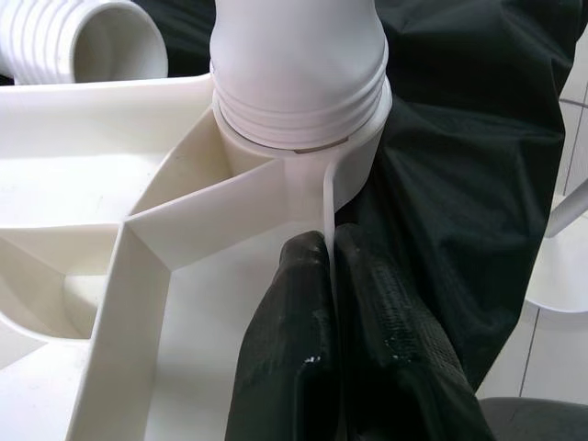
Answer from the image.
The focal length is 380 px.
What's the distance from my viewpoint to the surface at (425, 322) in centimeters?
6.1 cm

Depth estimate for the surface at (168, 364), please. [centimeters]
12.8 cm

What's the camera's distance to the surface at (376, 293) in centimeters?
6.4 cm

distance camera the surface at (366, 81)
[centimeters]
10.4 cm

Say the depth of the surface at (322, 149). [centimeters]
11.8 cm

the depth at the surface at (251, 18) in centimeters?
8.6 cm

